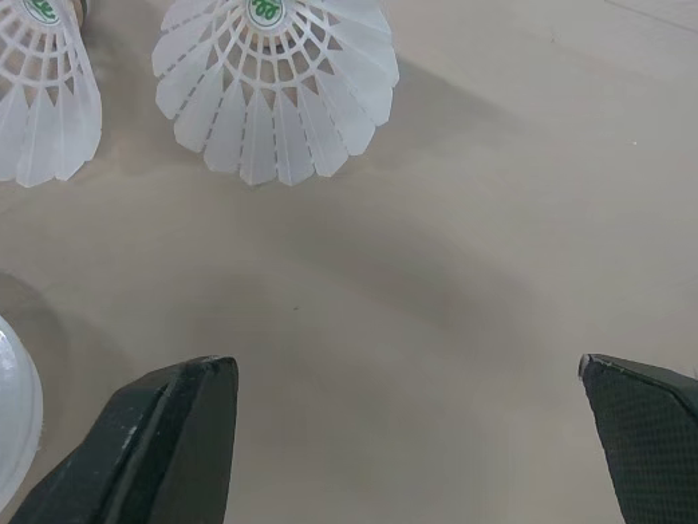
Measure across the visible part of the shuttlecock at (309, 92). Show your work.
Real size ≈ 6.9 cm
Endpoints: (156, 92), (393, 92)
Apparent size = 393 - 156 = 237 px
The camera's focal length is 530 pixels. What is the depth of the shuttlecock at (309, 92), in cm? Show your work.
Depth = focal length × real size / apparent size = 530 × 6.9 / 237 = 15.4 cm
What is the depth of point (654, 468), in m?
0.08
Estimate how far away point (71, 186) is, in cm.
13.8
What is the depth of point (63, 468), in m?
0.06
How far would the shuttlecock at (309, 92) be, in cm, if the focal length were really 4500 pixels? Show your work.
Depth = focal length × real size / apparent size = 4500 × 6.9 / 237 = 131.0 cm
